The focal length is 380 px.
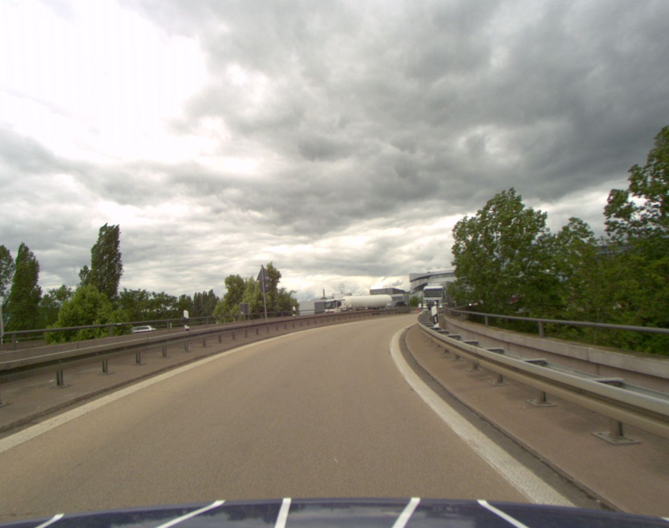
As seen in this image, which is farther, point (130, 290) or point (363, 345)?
point (130, 290)

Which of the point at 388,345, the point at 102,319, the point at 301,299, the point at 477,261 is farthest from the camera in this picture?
the point at 477,261

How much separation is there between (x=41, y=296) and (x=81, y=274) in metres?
7.96

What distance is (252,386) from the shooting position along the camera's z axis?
744 centimetres

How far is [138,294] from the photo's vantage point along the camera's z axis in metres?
50.6

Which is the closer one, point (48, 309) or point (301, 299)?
point (301, 299)

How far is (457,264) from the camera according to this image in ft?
132

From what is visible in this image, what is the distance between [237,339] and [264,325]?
168 cm

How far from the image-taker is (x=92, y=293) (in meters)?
27.4

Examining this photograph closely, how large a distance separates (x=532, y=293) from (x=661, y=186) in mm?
12163

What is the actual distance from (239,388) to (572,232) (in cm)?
4270

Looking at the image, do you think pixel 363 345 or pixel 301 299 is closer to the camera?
pixel 363 345

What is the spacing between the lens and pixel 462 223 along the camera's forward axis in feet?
131

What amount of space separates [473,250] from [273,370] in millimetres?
34279

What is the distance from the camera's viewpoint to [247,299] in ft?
92.4

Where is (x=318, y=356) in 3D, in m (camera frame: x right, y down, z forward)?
(-0.50, 2.73, 10.97)

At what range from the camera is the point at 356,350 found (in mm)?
12231

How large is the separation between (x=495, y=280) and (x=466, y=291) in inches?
137

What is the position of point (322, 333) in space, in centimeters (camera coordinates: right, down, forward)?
(-65, 346, 1844)

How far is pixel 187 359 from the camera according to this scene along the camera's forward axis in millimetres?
10523

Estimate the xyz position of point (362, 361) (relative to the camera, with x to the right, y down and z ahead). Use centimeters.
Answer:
(72, 263, 1005)

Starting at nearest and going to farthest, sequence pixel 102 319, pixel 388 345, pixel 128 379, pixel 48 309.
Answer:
pixel 128 379, pixel 388 345, pixel 102 319, pixel 48 309

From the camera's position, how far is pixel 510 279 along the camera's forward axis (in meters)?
34.6
